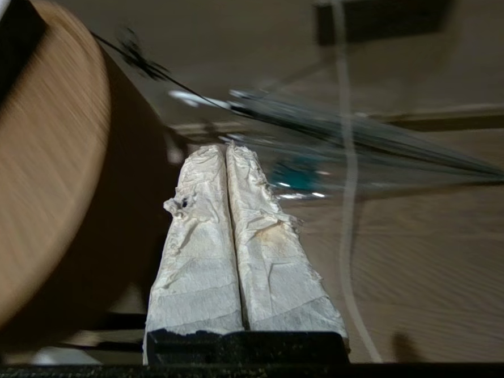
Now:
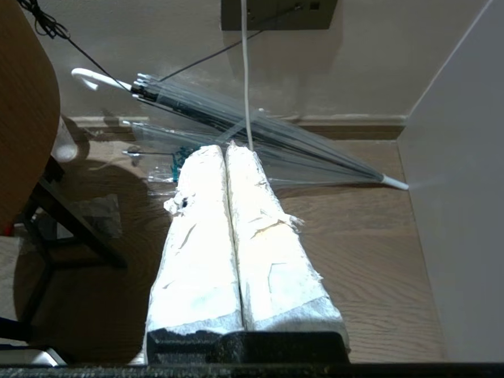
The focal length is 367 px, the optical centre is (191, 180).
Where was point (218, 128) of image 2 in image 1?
[316, 137]
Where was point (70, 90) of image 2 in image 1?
[169, 106]
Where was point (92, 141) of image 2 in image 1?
[192, 145]
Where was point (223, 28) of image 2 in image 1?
[320, 43]
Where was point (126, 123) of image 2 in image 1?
[223, 128]
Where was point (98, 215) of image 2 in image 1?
hidden
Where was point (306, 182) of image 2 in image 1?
[415, 182]
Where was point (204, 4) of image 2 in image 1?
[298, 26]
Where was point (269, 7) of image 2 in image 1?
[370, 20]
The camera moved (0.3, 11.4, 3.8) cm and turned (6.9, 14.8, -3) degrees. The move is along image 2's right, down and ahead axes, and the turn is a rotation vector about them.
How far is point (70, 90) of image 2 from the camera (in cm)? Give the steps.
Match in image 1: (169, 106)
Lens distortion: small
With the camera's turn undone = (169, 106) rotated by (-6.9, -14.8, 3) degrees = (74, 145)
Shift in y = 145 - 90 = 55 px
Pixels from centre = 145 - 180 = -35 px
Depth = (focal length * move down - pixels from centre * move ahead) / shift = (367 * 11.4 - (-35) * 3.8) / 55 = (4183.8 - (-133)) / 55 = 4316.8 / 55 = 78.5 cm
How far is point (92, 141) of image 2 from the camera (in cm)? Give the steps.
Match in image 1: (192, 145)
Lens distortion: small
With the camera's turn undone = (192, 145) rotated by (-6.9, -14.8, 3) degrees = (96, 187)
Shift in y = 187 - 141 = 46 px
Pixels from centre = 187 - 180 = 7 px
Depth = (focal length * move down - pixels from centre * move ahead) / shift = (367 * 11.4 - 7 * 3.8) / 46 = (4183.8 - 26.6) / 46 = 4157.2 / 46 = 90.4 cm
